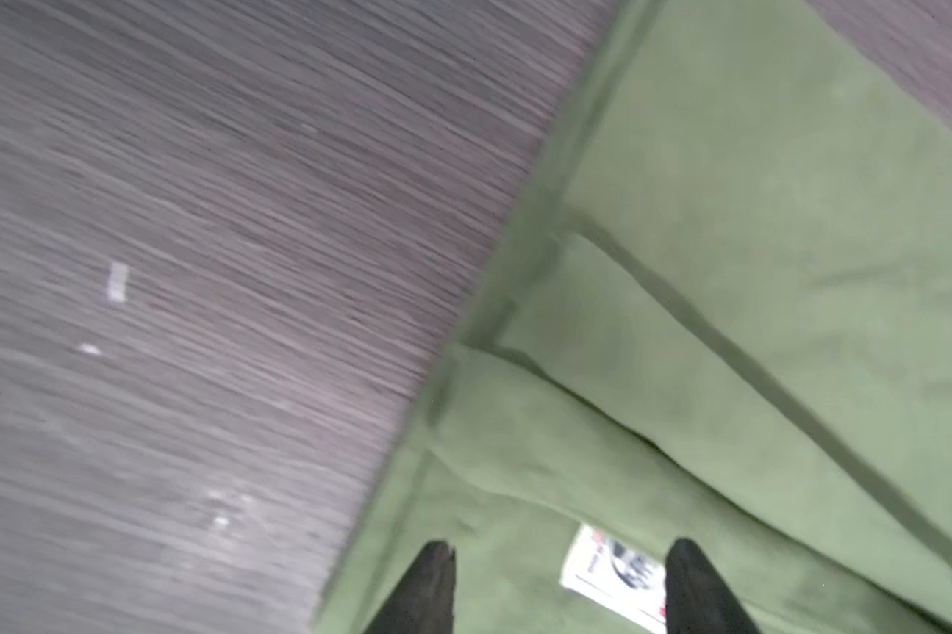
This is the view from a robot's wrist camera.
### Operator check: the white label at (x=612, y=574) left or right of TCP? Tell me briefly.
Right for the white label at (x=612, y=574).

### Robot self-check: advance 100 millimetres in gripper direction; still short of the white label at (x=612, y=574)? Reply YES or NO.
NO

